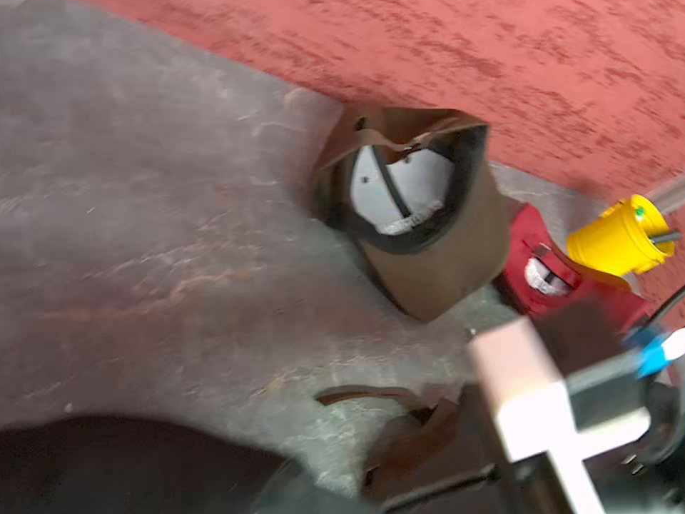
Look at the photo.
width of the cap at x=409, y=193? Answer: Around 19.0 cm.
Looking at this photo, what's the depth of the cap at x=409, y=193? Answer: Around 60.1 cm.
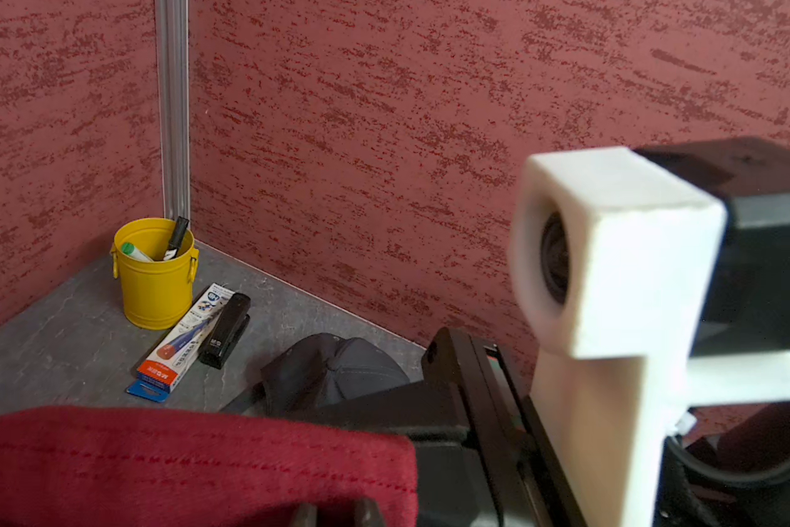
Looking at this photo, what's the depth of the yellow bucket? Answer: Around 55.1 cm.
